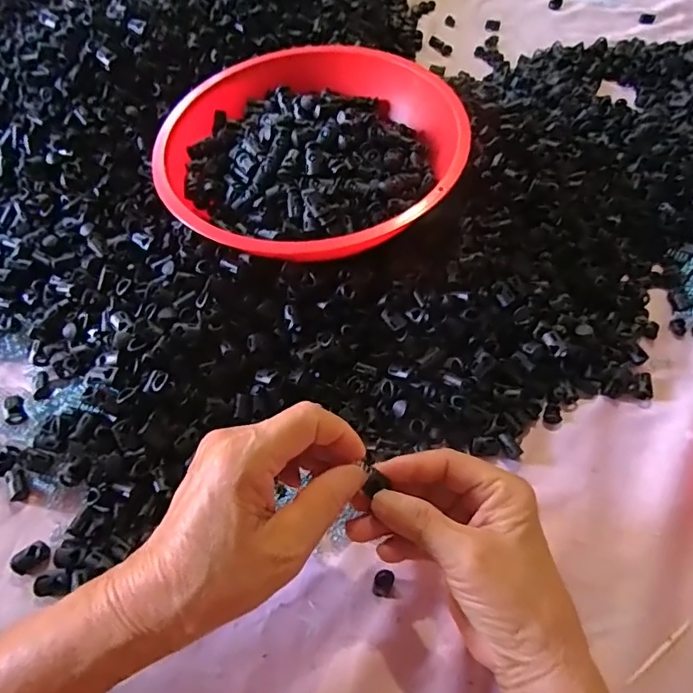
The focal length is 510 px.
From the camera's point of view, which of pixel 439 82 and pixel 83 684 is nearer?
pixel 83 684

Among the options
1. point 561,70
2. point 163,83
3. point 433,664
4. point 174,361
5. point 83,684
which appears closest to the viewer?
point 83,684

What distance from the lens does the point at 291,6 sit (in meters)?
0.55

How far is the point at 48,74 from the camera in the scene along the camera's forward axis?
1.557ft

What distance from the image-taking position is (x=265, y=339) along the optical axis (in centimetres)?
37.6

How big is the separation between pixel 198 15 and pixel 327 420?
0.45 meters

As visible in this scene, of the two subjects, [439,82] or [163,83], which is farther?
[163,83]

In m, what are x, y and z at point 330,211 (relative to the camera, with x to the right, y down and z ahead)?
(-0.012, -0.101, 0.386)

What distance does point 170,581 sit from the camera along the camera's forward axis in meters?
0.23

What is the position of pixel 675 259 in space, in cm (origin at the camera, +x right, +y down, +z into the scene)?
(29.7, -7.8, 46.4)

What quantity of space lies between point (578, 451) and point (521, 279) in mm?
134

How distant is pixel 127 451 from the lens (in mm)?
336

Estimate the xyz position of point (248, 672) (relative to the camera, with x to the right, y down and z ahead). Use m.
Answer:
(-0.056, 0.185, 0.295)

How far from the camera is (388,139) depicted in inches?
17.01

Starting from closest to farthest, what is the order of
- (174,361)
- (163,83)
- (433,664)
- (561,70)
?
1. (433,664)
2. (174,361)
3. (163,83)
4. (561,70)

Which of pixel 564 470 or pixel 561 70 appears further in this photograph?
pixel 561 70

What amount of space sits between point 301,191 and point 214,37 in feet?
0.74

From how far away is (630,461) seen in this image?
366mm

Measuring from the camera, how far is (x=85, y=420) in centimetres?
34.8

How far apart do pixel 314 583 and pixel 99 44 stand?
0.50 m

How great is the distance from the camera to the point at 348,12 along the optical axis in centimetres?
61.3

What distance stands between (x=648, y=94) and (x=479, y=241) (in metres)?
0.40

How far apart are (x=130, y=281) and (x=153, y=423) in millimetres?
119
